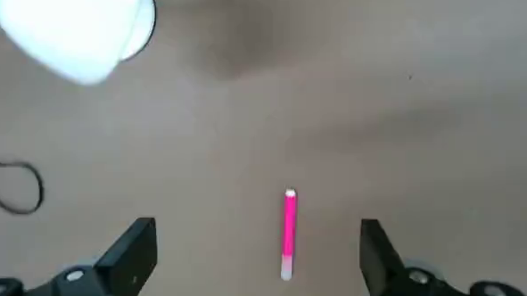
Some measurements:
**Does the pink pen sit on the left-hand side of the gripper in this picture? Write 1 for yes and 0 for no.**
0

**How much more forward travel do the fingers need to be level with the pink pen, in millimeters?**
325 millimeters

**Which direction, up or down in its own view, must the hand go to point right at the pink pen?**
down

